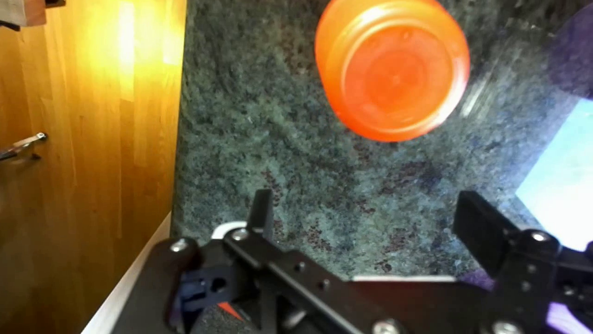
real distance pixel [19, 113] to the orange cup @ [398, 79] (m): 1.700
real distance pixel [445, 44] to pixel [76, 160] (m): 1.658
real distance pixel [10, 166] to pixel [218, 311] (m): 1.670
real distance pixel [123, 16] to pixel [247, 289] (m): 1.283
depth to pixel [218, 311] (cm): 34.7
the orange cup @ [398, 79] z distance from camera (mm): 135
